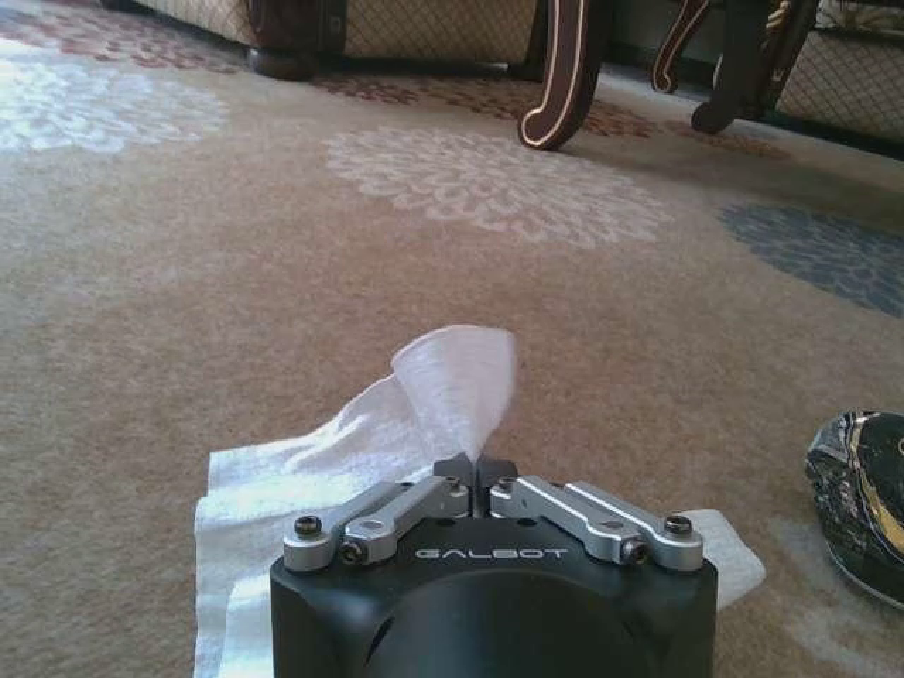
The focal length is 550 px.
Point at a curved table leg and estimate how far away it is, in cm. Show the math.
Location: (579, 28)
Edges: (546, 67), (595, 80)
Size in pixels = √((595 - 546)² + (80 - 67)²) = 51 px
Actual size ≈ 7.7 cm
Depth = focal length × actual size / size in pixels = 550 × 7.7 / 51 = 83.0 cm
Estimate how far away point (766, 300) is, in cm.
51.7
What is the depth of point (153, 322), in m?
0.33
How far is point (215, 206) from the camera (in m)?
0.49
